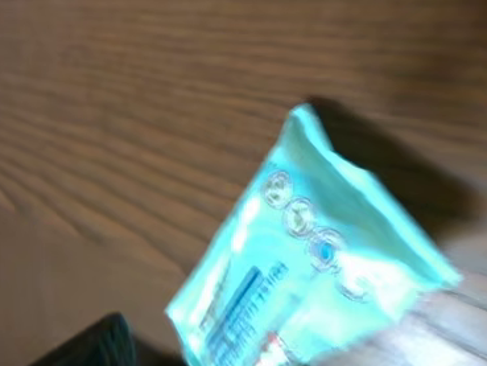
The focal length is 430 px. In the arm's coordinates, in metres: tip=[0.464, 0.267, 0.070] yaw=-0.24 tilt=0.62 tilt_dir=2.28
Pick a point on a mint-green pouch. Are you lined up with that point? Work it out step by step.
Mint-green pouch: pixel (320, 264)
Going straight down, the gripper lands at: (383, 283)
Offset right in the image ≈ -0.022 m
Offset up in the image ≈ 0.003 m
Image right, in the arm's axes = (cos(yaw), sin(yaw)) = (cos(-0.24), sin(-0.24)) = (0.971, -0.238)
Image up, in the arm's axes = (-sin(yaw), cos(yaw)) = (0.238, 0.971)
Move = offset right * image right + offset up * image up = -0.022 * (0.971, -0.238) + 0.003 * (0.238, 0.971) = (-0.021, 0.008) m
Goal = tip + move = (0.464, 0.267) + (-0.021, 0.008) = (0.443, 0.275) m
Distance to move = sqrt((-0.021)^2 + 0.008^2) = 0.022 m
Lined up (within 0.02 m)? 0.022 >= 0.02, so no
